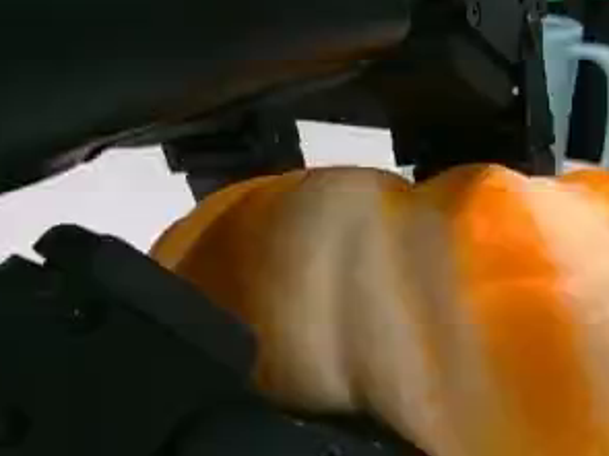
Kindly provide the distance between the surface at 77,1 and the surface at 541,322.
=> 7.1cm.
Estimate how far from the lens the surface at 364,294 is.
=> 11.2cm.
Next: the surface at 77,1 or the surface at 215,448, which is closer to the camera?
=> The surface at 77,1.
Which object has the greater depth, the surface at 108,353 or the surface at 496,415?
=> The surface at 496,415.
